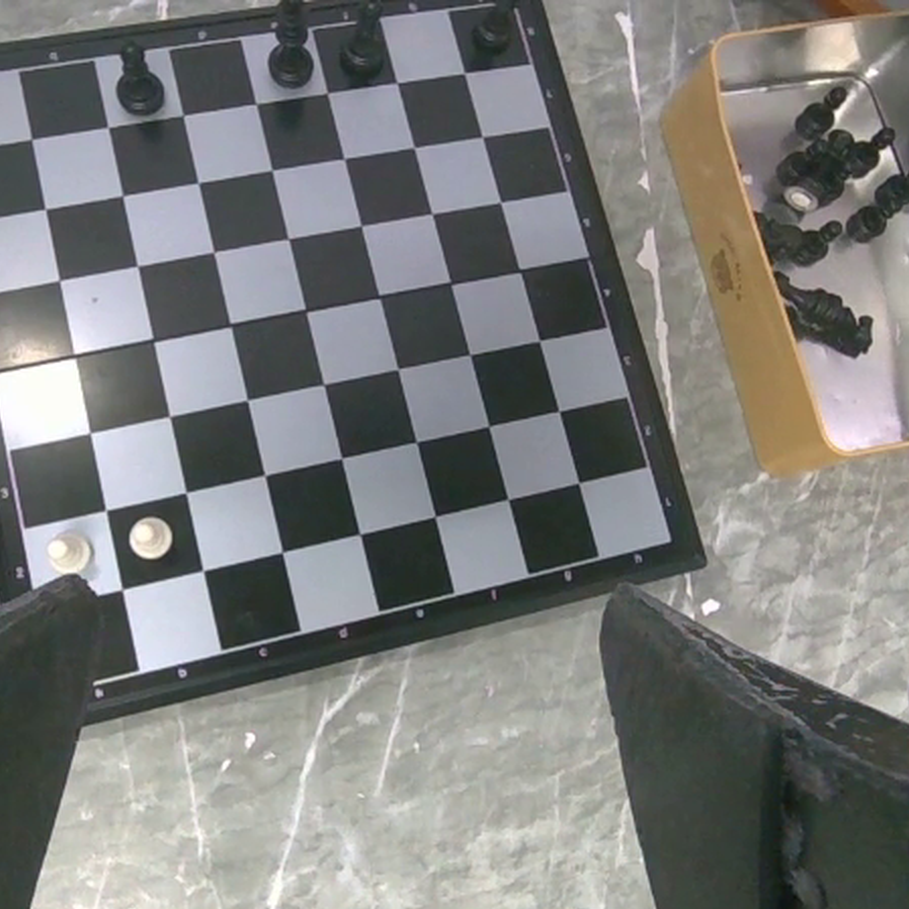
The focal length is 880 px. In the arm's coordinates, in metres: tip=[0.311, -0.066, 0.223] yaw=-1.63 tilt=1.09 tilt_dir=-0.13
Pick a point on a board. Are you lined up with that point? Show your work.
Board: at (292, 318)
Where the gripper would land, going straight down: (301, 634)
Gap right in the image ≈ -0.008 m
Gap up in the image ≈ 0.129 m
Image right, in the arm's axes = (cos(yaw), sin(yaw)) = (cos(-1.63), sin(-1.63)) = (-0.059, -0.998)
Image up, in the arm's axes = (-sin(yaw), cos(yaw)) = (0.998, -0.059)
Move = gap right · image right + gap up · image up = -0.008 · (-0.059, -0.998) + 0.129 · (0.998, -0.059) = (0.129, 0.000) m
New position = tip + move = (0.311, -0.066) + (0.129, 0.000) = (0.440, -0.066) m
Distance to move = √(0.129² + 0.000²) = 0.129 m
Lined up (within 0.02 m)? 0.129 ≥ 0.02, so no
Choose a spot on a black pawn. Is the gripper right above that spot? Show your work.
Black pawn: at (136, 86)
Where the gripper would land, going straight down: (301, 634)
Gap right in the image ≈ -0.075 m
Gap up in the image ≈ 0.224 m
Image right, in the arm's axes = (cos(yaw), sin(yaw)) = (cos(-1.63), sin(-1.63)) = (-0.059, -0.998)
Image up, in the arm's axes = (-sin(yaw), cos(yaw)) = (0.998, -0.059)
Move = gap right · image right + gap up · image up = -0.075 · (-0.059, -0.998) + 0.224 · (0.998, -0.059) = (0.228, 0.062) m
New position = tip + move = (0.311, -0.066) + (0.228, 0.062) = (0.539, -0.004) m
Distance to move = √(0.228² + 0.062²) = 0.236 m
Lined up (within 0.02 m)? 0.236 ≥ 0.02, so no
